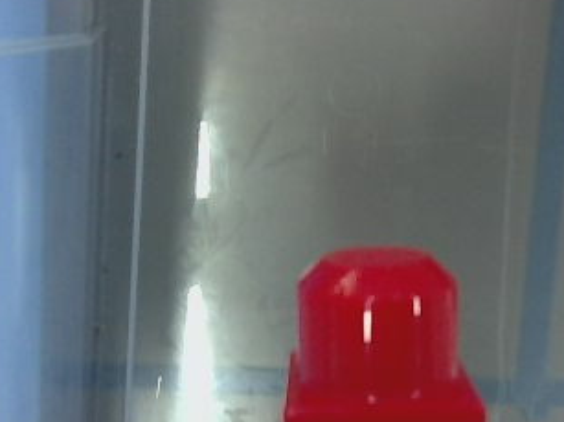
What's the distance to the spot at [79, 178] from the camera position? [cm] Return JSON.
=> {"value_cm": 26.5}
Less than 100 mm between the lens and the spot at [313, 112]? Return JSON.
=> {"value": false}
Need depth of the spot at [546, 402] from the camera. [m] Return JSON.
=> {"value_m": 0.283}
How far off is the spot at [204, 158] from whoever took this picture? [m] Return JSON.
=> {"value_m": 0.270}
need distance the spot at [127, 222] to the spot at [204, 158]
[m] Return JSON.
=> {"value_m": 0.033}
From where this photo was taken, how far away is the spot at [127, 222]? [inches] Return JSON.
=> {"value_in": 10.8}
